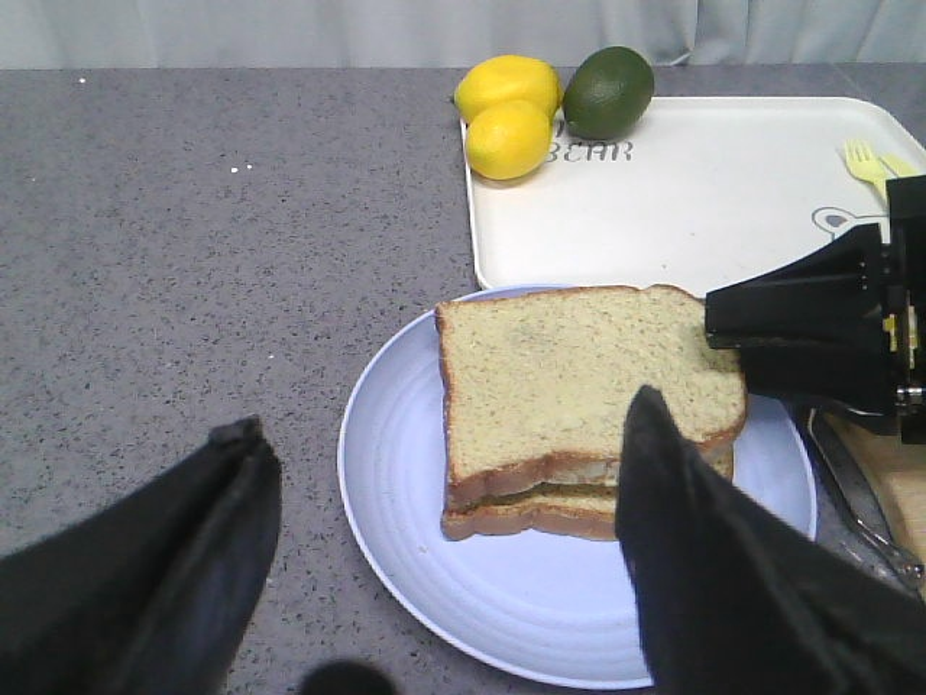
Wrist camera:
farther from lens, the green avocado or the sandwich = green avocado
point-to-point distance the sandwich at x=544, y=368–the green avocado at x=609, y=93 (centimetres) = 31.1
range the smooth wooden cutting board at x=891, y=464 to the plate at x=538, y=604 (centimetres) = 19.2
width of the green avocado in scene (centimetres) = 6.2
